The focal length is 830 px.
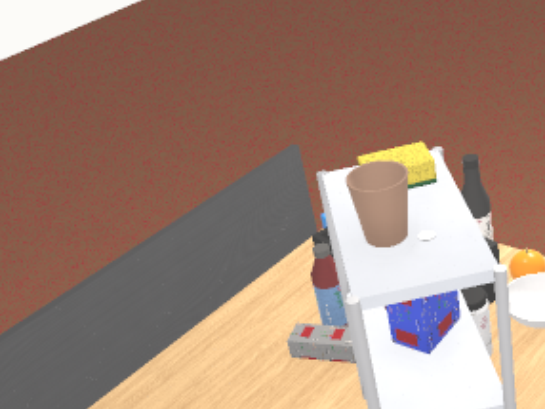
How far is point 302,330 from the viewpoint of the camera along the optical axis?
4.845ft

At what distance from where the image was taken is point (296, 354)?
1471mm

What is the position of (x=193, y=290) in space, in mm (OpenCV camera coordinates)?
(-170, 188, 1826)

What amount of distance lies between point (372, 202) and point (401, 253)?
7.2cm

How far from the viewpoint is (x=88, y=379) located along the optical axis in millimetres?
1677

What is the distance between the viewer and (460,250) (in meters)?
0.917

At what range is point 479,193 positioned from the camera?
4.967ft

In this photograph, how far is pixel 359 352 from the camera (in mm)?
910

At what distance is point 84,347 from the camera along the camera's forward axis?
1655mm

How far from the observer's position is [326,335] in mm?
1447

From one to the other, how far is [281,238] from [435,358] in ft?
3.114

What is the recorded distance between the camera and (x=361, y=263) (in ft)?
3.072

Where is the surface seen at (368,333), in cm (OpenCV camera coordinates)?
(13.4, 18.2, 114.4)

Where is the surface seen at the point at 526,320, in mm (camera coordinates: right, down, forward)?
(432, 197, 1363)
